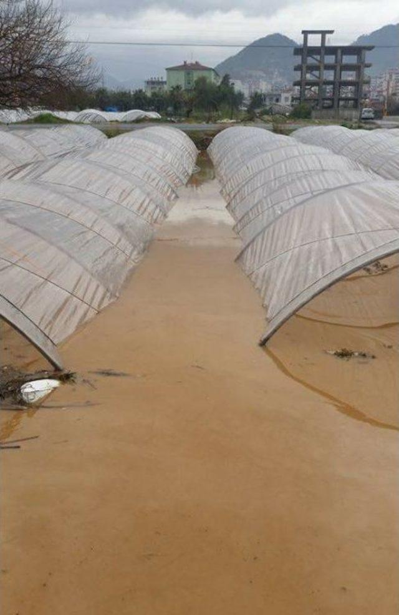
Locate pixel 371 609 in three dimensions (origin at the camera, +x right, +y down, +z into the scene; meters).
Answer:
(1.18, 2.07, 3.94)

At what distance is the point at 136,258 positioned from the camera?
38.3ft

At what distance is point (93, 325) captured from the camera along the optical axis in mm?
8398

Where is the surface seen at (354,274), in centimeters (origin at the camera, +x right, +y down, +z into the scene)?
(278, -59, 1030)

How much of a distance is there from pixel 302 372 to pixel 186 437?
207cm

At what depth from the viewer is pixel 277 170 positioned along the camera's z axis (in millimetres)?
15555

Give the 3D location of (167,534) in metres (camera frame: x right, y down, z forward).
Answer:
(-0.25, 1.77, 4.48)

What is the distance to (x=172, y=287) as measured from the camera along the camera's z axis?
1028 cm

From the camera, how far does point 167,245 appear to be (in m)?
13.0

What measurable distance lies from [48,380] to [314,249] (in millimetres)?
4360

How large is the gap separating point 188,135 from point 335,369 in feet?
96.1

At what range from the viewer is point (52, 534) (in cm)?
444

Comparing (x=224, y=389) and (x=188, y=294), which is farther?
(x=188, y=294)

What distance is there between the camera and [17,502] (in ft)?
15.6

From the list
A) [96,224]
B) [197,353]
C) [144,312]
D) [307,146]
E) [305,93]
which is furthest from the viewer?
[305,93]

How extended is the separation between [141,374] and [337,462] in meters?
2.60

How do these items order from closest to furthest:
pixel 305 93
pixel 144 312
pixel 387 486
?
1. pixel 387 486
2. pixel 144 312
3. pixel 305 93

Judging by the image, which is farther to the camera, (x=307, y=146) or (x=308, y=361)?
(x=307, y=146)

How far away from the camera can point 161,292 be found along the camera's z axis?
9.98 m

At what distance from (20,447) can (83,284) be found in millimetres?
3897

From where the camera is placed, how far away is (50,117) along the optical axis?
117 feet

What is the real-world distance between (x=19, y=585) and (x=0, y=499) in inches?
35.4
